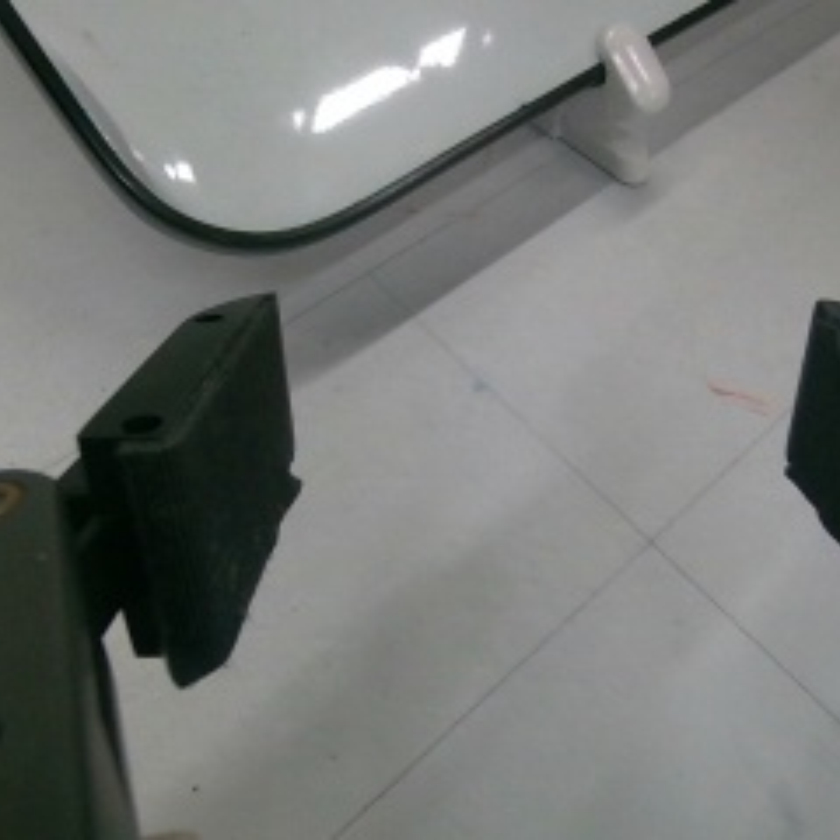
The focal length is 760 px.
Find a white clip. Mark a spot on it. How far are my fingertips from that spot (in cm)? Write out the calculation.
Where the fingertips would meet: at (530, 387), depth ≈ 10.8 cm
White clip: at (596, 124), depth ≈ 19.6 cm
Ahead = object depth − fingertip depth = 19.6 − 10.8 = 8.8 cm
Right of the fingertips ≈ 2.1 cm
Down from the fingertips ≈ -7.2 cm
Distance = √(ahead² + right² + down²) = √(8.8² + 2.1² + (-7.2)²) = 11.6 cm
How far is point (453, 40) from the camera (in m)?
0.16
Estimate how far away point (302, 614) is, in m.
0.14
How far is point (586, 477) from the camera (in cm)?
15.8
